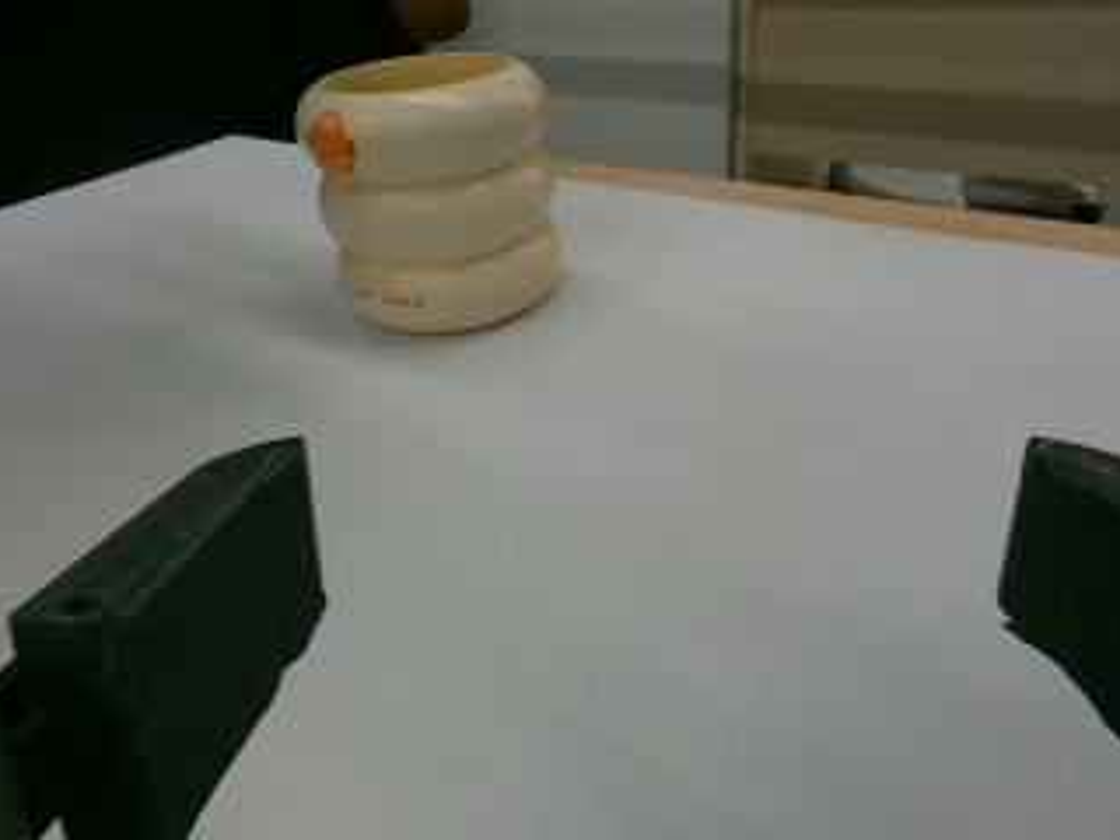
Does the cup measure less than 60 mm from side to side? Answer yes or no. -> No.
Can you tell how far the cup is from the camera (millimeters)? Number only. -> 294
